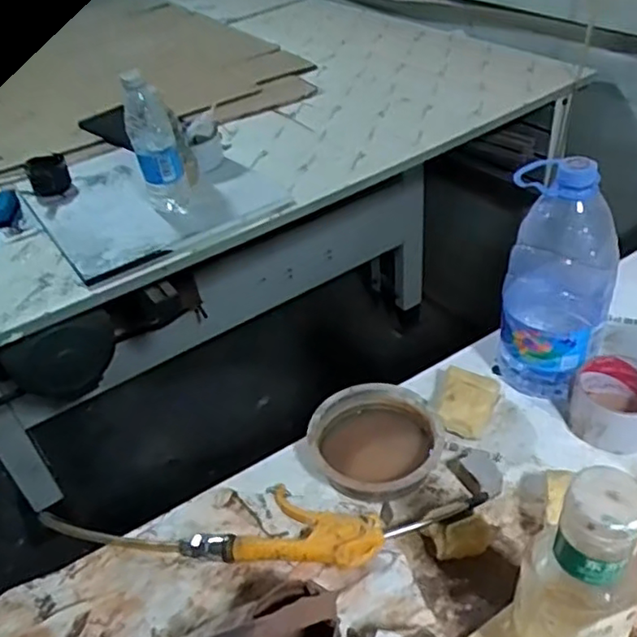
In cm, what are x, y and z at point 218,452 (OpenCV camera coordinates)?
(-26.9, 36.1, 172.7)

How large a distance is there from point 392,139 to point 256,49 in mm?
597

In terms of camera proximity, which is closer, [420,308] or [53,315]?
[53,315]

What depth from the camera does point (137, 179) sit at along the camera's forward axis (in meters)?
1.06

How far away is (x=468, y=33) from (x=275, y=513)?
1.31m

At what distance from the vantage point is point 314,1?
1.79 metres

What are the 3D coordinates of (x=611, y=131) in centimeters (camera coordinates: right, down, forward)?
(60.7, -38.8, 133.4)

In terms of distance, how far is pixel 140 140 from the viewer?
0.91 meters

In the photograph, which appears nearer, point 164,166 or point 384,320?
point 164,166

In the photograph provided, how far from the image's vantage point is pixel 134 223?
96.6cm

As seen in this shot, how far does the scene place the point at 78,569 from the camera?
1.875ft

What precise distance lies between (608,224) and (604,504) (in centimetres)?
31.9

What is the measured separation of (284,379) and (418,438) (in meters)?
1.27

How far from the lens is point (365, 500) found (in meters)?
0.61

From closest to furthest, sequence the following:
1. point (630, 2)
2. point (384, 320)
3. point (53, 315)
point (53, 315)
point (630, 2)
point (384, 320)

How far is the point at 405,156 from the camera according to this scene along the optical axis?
1.12 metres

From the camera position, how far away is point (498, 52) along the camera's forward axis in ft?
4.58

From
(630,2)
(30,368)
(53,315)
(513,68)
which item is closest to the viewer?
(53,315)

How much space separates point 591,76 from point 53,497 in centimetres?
152.9

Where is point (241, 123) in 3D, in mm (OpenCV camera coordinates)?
(-147, -372, 1230)

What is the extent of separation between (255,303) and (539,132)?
2.426ft

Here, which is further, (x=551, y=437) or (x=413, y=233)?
(x=413, y=233)

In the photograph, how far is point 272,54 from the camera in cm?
153.0
